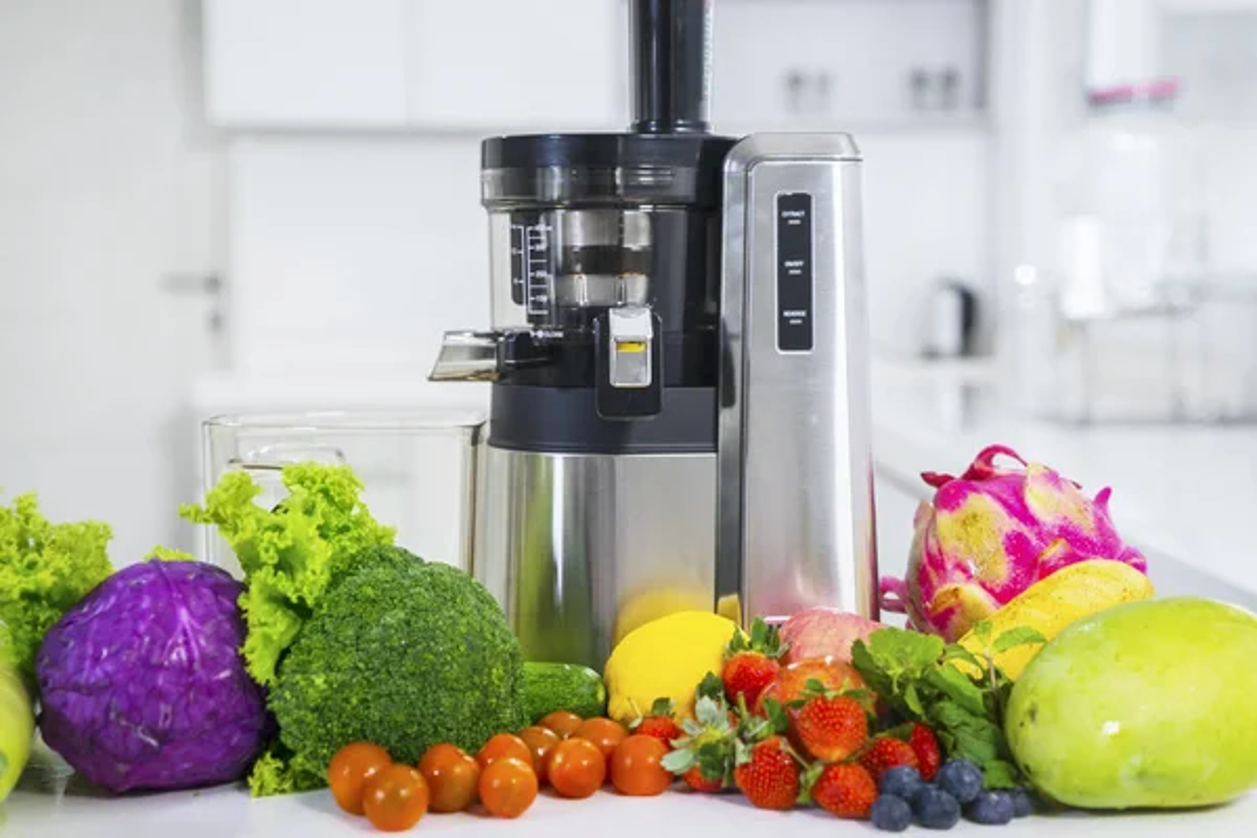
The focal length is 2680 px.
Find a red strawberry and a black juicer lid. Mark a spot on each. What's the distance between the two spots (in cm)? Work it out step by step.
Red strawberry: pixel (751, 663), depth: about 141.7 cm
Black juicer lid: pixel (602, 168), depth: about 155.6 cm
Difference across the image: about 28.5 cm
Depth difference = 155.6 - 141.7 = 13.9 cm
Distance = sqrt(difference across the image^2 + depth difference^2) = sqrt(28.5^2 + 13.9^2) = 31.7 cm
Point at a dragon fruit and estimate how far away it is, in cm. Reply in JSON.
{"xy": [998, 541], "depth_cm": 153.5}
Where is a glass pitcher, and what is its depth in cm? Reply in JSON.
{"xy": [378, 455], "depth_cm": 158.1}
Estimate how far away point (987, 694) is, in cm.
138.5
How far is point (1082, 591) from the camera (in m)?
1.460
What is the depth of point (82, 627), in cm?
136.6
